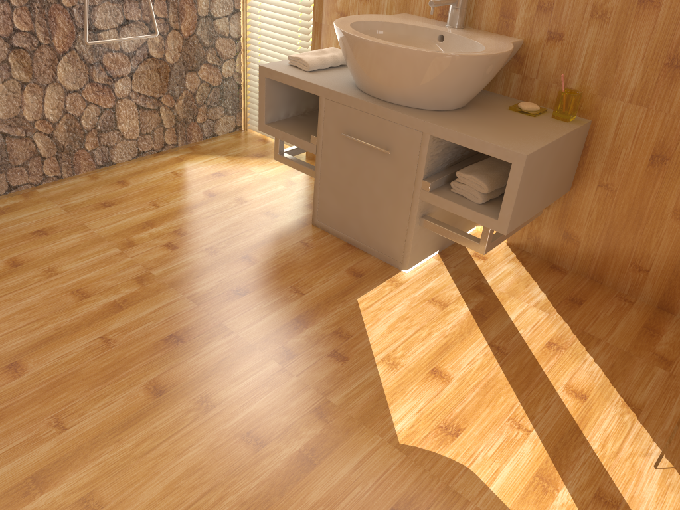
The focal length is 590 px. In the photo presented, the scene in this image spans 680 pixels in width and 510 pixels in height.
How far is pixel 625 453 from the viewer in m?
1.52

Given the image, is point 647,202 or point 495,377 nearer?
point 495,377

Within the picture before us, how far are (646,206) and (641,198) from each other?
0.11ft

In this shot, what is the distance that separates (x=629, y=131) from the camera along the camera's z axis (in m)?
1.95

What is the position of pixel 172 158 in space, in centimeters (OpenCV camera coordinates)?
(-81, -47, 286)

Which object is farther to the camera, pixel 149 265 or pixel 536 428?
pixel 149 265

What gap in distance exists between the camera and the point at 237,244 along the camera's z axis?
88.1 inches

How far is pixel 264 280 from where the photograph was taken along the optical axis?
6.71 ft

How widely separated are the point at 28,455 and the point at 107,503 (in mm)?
246

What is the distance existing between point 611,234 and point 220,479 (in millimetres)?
1573

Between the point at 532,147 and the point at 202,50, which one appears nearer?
the point at 532,147

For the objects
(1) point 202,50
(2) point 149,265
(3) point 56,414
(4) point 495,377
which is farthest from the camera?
(1) point 202,50

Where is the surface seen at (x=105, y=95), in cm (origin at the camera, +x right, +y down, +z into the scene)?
(-101, -69, 255)

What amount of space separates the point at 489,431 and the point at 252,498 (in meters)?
0.63

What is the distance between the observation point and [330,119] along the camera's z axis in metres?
2.13

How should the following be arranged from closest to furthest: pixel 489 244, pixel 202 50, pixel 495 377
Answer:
pixel 495 377 → pixel 489 244 → pixel 202 50

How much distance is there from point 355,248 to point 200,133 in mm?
1227

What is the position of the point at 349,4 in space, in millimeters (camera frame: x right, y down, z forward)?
(41, -1064, 2506)

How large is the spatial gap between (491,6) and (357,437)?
156cm

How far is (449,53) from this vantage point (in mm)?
1785

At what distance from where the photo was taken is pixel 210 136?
10.1 ft

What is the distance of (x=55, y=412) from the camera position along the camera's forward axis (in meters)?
1.48

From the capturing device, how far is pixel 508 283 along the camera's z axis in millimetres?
2153
